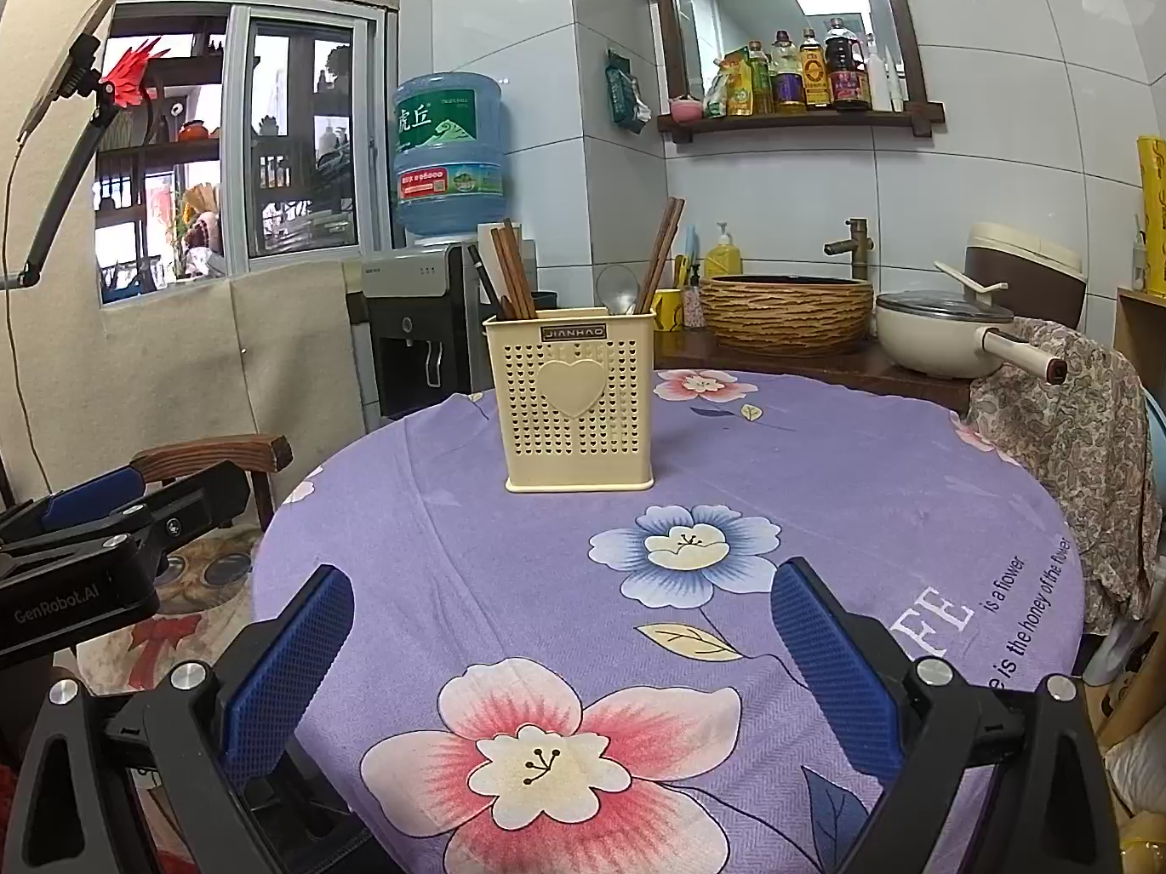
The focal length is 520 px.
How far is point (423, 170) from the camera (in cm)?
102.7
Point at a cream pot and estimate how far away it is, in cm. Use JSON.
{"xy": [930, 332], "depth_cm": 69.4}
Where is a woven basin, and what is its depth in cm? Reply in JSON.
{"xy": [756, 312], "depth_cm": 91.8}
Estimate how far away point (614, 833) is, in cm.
15.4
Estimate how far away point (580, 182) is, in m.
1.086
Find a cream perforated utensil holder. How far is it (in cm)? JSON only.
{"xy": [571, 370], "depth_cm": 42.8}
